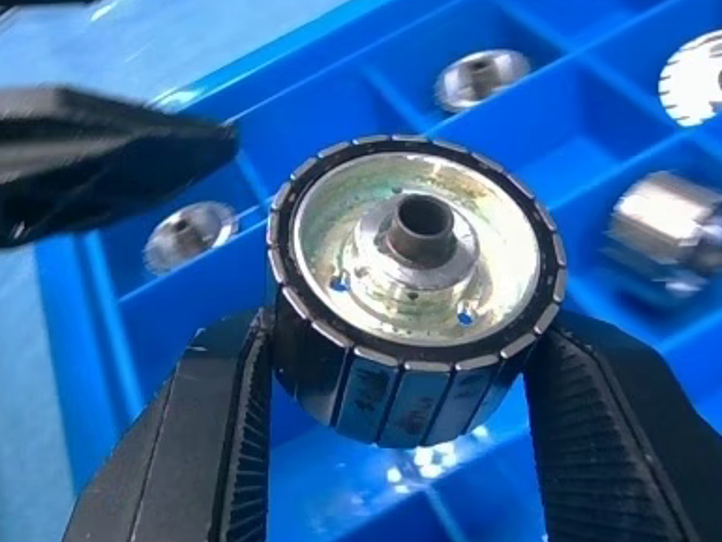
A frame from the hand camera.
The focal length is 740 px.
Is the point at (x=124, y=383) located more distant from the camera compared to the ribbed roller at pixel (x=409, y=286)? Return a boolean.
True
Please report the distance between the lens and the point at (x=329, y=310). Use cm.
The point at (x=329, y=310) sits about 8.6 centimeters away.
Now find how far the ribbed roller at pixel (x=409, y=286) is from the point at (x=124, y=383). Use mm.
About 123 millimeters, straight-line.
